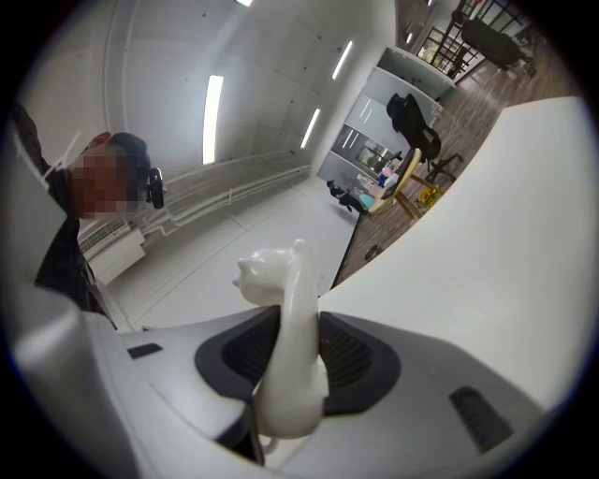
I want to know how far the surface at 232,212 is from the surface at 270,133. They're about 2.68 meters apart.
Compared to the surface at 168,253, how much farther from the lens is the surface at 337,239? About 1.76 meters further away.
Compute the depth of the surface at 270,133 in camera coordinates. I'd say 3.59 meters.
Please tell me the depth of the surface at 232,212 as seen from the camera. About 3.08 meters.
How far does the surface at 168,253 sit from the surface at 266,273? The distance is about 2.95 meters.
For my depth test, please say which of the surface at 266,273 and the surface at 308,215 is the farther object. The surface at 308,215, it's more distant.
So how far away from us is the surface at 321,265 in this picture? Roughly 2.98 meters from the viewpoint.
